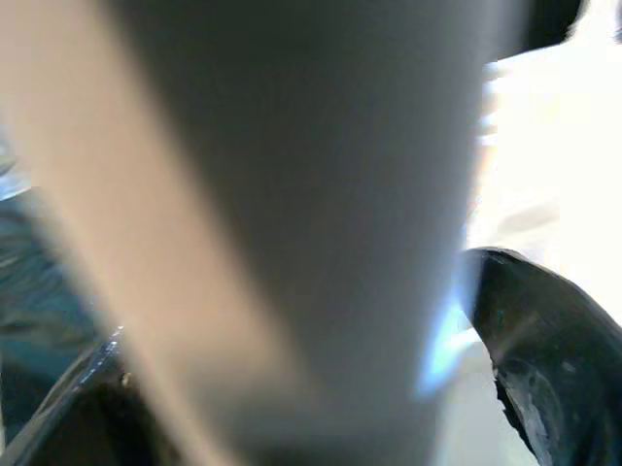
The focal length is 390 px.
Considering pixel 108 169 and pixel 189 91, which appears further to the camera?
pixel 108 169

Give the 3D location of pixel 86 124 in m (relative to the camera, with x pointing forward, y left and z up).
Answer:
(0.065, 0.036, 0.017)

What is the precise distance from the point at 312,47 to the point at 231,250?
0.080 feet

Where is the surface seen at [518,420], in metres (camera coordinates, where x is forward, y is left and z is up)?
(0.072, -0.039, -0.035)

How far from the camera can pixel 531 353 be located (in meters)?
0.067

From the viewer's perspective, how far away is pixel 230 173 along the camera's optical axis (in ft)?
0.145

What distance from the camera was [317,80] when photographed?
0.040 m

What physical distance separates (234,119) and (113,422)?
0.054 m

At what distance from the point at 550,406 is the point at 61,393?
0.253 ft

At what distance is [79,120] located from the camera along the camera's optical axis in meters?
0.067

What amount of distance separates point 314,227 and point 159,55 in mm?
25

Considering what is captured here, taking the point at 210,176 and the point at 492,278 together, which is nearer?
the point at 210,176

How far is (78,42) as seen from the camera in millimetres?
55

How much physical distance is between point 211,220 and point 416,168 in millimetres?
26

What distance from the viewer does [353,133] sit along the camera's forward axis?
1.66 inches

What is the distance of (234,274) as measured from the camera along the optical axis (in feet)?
0.160

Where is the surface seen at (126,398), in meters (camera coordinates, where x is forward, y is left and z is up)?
(0.064, 0.030, -0.028)

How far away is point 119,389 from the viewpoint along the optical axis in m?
0.063

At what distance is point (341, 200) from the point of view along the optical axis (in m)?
0.044
